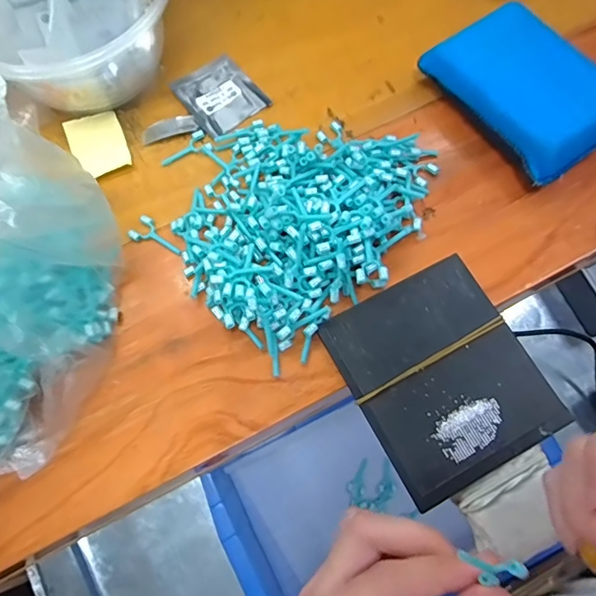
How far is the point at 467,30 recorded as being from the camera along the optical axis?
0.302 meters

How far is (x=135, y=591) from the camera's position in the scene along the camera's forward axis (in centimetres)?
45.9

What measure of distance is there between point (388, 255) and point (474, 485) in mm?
133

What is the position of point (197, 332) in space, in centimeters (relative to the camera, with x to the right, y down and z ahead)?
(-5.7, 2.0, 26.9)

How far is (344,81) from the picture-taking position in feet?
1.085

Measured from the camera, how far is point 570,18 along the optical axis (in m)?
0.342

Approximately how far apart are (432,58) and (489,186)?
91 mm

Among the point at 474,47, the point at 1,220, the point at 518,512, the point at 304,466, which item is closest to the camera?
the point at 1,220

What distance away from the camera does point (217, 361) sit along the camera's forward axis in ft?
0.866

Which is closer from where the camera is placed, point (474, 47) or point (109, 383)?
point (109, 383)

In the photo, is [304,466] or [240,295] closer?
[240,295]

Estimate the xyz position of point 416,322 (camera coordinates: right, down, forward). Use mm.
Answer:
(67, 14, 267)

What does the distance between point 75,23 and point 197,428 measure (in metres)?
0.236

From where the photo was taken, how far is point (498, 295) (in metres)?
0.277

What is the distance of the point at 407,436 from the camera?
0.245m

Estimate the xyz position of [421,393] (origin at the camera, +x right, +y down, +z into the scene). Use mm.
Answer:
(66, 51, 252)

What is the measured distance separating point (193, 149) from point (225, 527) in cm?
30.3

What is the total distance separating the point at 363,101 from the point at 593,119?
0.139 meters

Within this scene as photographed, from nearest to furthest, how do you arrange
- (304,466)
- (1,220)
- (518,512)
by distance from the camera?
(1,220) → (518,512) → (304,466)

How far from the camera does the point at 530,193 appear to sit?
29.2cm

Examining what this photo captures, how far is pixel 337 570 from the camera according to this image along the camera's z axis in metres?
0.216

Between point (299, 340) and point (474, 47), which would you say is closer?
point (299, 340)

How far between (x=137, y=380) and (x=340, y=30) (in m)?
0.284
